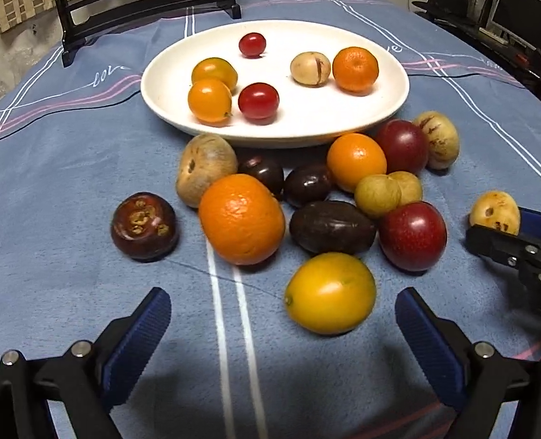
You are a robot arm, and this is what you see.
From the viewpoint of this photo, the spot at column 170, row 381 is 117 millimeters away.
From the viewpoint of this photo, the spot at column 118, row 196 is 188 millimeters away.
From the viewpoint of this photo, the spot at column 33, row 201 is 187 millimeters away.
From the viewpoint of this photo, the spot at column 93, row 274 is 152 millimeters away.
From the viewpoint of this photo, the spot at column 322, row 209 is 141 millimeters away.
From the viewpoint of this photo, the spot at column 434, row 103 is 258 millimeters away.
